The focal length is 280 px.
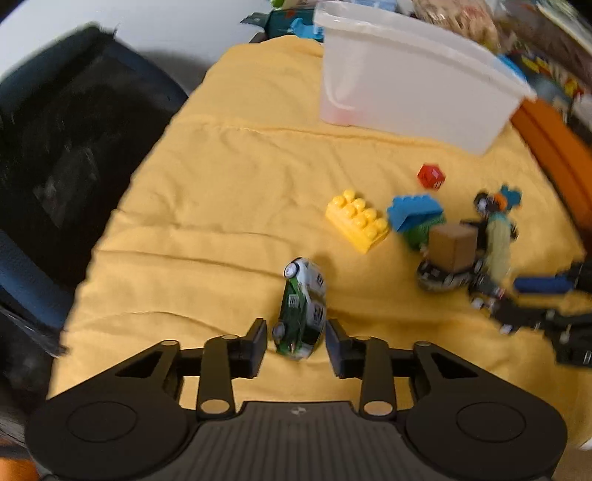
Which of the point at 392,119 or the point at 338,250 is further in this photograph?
the point at 392,119

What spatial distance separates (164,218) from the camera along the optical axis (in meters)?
0.213

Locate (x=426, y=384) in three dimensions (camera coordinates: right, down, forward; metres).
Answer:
(0.038, 0.035, 0.068)

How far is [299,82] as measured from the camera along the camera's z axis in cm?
34.8

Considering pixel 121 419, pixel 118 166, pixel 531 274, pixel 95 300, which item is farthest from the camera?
pixel 118 166

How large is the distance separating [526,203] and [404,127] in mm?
196

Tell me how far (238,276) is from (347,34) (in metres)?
0.243

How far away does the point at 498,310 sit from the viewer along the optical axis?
16.8 centimetres

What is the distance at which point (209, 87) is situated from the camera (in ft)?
1.113

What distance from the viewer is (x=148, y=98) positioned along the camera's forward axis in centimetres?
56.5

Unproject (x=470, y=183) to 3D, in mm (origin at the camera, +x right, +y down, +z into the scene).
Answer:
(208, -93, 270)

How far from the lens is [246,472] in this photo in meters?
0.038

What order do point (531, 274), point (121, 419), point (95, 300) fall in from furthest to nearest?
1. point (531, 274)
2. point (95, 300)
3. point (121, 419)

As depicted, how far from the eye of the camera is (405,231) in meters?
0.218

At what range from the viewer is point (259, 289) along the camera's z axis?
0.604 feet

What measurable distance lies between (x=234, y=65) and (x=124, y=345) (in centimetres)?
46.0

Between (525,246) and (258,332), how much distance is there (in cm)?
29.9

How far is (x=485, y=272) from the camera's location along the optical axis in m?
0.194

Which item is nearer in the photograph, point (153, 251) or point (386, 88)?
point (153, 251)

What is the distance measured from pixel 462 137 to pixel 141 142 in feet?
2.017

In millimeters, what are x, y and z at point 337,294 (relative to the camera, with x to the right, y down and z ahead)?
(30, 22, 189)

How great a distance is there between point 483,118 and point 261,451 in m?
0.371

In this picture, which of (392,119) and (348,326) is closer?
(348,326)
